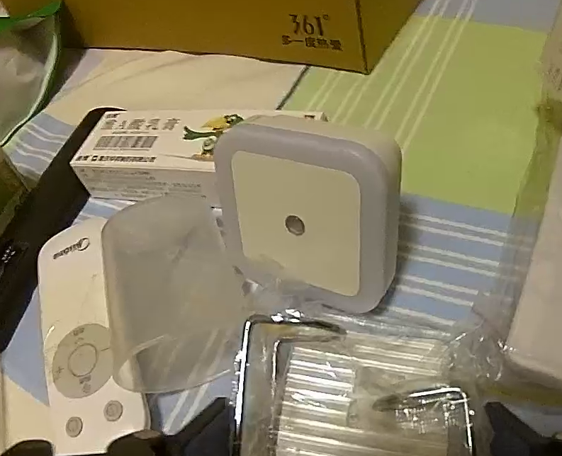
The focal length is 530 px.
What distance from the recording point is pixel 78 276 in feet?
0.691

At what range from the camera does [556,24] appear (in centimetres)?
17.1

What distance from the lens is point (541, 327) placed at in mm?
141

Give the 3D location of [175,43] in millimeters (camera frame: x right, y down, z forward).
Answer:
(-70, -118, 321)

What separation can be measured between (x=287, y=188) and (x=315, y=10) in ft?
0.420

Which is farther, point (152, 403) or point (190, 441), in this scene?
point (152, 403)

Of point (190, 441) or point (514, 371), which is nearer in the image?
point (190, 441)

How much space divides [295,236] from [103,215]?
0.390 feet

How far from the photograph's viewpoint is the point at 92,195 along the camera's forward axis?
0.849ft

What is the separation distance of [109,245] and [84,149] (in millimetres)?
65

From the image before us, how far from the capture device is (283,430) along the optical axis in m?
0.137

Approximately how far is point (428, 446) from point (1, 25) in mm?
359

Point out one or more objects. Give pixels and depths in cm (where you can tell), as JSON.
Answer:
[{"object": "square white night light", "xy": [309, 214], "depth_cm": 16.6}, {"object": "black bar", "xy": [11, 263], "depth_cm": 23.1}, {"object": "toothpaste box", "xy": [153, 148], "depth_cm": 23.1}, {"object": "clear plastic bag", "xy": [351, 425]}]

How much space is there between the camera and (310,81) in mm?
274

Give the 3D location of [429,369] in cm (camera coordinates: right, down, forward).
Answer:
(4.3, 4.1, 14.7)

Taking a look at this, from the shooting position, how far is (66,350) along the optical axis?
189 millimetres

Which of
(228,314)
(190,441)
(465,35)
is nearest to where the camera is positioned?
(190,441)

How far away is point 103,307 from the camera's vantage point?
0.646ft
